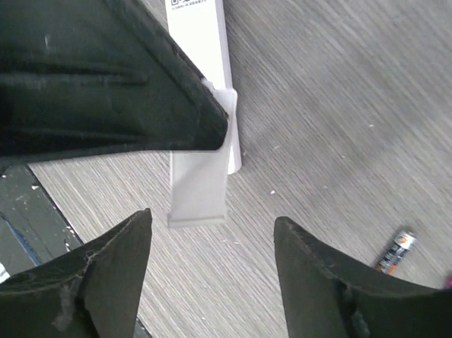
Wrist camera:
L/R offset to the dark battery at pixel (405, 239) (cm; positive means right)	+12
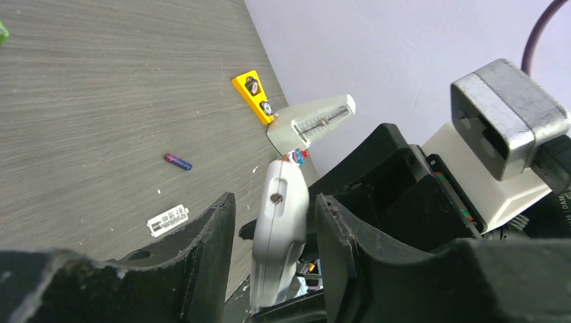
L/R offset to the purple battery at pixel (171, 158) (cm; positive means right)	-16
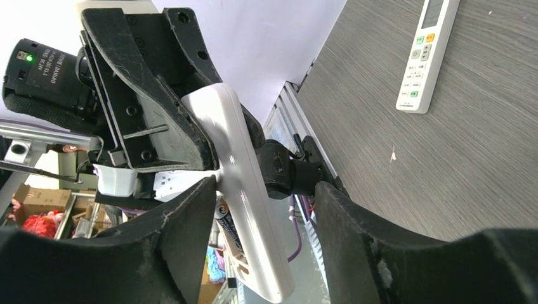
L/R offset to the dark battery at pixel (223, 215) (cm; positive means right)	-2
